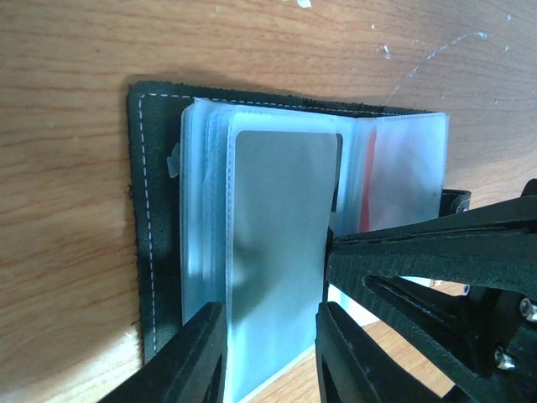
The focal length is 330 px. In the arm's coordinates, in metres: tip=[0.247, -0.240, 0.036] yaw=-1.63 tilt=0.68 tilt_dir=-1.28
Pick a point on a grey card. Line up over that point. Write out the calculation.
Grey card: pixel (284, 252)
Where the gripper would land: (251, 308)
Offset right in the image ~ 0.015 m
Offset up in the image ~ 0.015 m
Image right, in the arm's axes = (cos(yaw), sin(yaw)) = (cos(-1.63), sin(-1.63)) = (-0.059, -0.998)
Image up, in the arm's axes = (-sin(yaw), cos(yaw)) = (0.998, -0.059)
Move = offset right * image right + offset up * image up = 0.015 * (-0.059, -0.998) + 0.015 * (0.998, -0.059) = (0.014, -0.016) m
Target = tip + move = (0.247, -0.240) + (0.014, -0.016) = (0.261, -0.256) m
Length of the move = sqrt(0.014**2 + (-0.016)**2) = 0.021 m
Lined up to begin with (within 0.02 m)? 0.021 >= 0.02, so no
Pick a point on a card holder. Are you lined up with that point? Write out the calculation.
Card holder: pixel (139, 217)
Where the gripper would land: (251, 308)
Offset right in the image ~ -0.027 m
Offset up in the image ~ 0.031 m
Image right, in the arm's axes = (cos(yaw), sin(yaw)) = (cos(-1.63), sin(-1.63)) = (-0.059, -0.998)
Image up, in the arm's axes = (-sin(yaw), cos(yaw)) = (0.998, -0.059)
Move = offset right * image right + offset up * image up = -0.027 * (-0.059, -0.998) + 0.031 * (0.998, -0.059) = (0.033, 0.025) m
Target = tip + move = (0.247, -0.240) + (0.033, 0.025) = (0.280, -0.215) m
Length of the move = sqrt(0.033**2 + 0.025**2) = 0.041 m
Lined up (within 0.02 m)? 0.041 >= 0.02, so no
